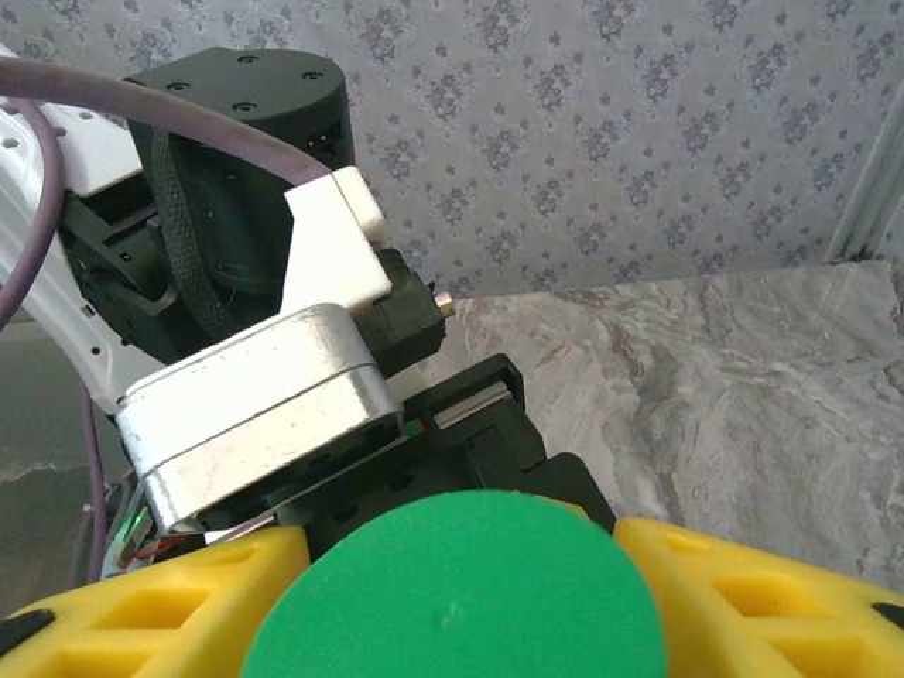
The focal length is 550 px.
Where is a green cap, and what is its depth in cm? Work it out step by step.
Location: (488, 582)
Opposite edges: (294, 584), (643, 584)
Size in the image = 643 - 294 = 349 px
Actual size ≈ 4.0 cm
Depth = focal length * actual size / size in the image = 550 * 4.0 / 349 = 6.3 cm
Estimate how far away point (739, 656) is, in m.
0.055
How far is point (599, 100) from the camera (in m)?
0.602
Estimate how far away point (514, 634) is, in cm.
5.8
